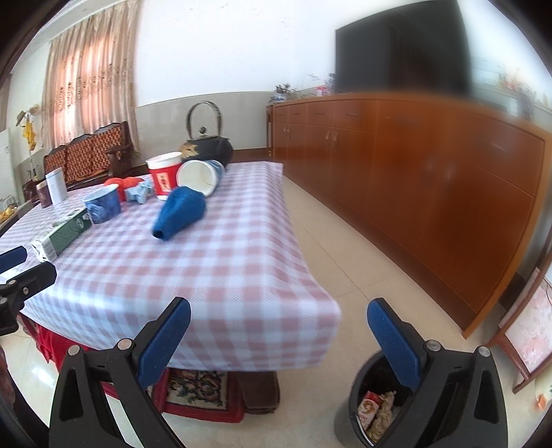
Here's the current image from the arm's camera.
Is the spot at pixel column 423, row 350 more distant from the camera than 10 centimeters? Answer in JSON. {"estimate": false}
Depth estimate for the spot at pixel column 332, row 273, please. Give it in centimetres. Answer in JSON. {"estimate_cm": 86.1}
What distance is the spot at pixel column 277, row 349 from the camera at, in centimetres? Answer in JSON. {"estimate_cm": 17.5}
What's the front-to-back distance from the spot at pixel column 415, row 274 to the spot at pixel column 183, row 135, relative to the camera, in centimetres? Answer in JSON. {"estimate_cm": 147.4}
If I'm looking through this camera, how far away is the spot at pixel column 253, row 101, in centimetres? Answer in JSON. {"estimate_cm": 227.6}
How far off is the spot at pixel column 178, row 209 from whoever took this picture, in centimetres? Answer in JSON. {"estimate_cm": 23.1}
